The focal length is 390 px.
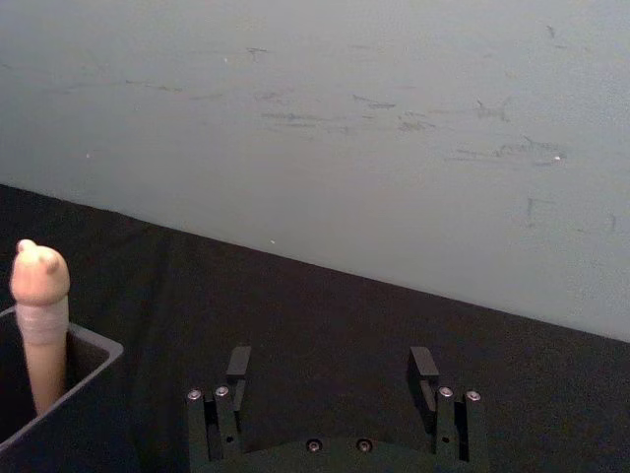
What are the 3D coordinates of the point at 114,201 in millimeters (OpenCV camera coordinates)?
(-280, -50, 546)

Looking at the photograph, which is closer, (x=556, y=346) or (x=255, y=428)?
(x=255, y=428)

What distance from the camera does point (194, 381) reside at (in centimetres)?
30.1

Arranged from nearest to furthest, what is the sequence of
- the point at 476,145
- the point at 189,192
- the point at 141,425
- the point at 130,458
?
the point at 130,458 → the point at 141,425 → the point at 476,145 → the point at 189,192

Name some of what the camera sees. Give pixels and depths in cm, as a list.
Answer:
- peach handle (39,326): 14.0 cm

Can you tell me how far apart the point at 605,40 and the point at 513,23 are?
0.204 ft

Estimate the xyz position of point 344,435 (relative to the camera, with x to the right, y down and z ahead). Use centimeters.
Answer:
(2.2, 13.7, 26.7)

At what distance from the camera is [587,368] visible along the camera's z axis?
0.313m

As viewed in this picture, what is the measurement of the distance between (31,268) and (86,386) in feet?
0.147

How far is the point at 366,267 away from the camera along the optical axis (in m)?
0.425

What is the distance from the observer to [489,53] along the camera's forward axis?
29.9 cm

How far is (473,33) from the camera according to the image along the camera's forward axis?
0.298 m

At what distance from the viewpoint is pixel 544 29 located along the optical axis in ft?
0.916

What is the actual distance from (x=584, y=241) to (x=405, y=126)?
0.599 ft

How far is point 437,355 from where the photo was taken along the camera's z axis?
1.062 ft

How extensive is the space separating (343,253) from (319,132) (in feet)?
0.438

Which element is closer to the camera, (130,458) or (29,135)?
(130,458)

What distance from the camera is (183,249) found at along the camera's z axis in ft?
1.499
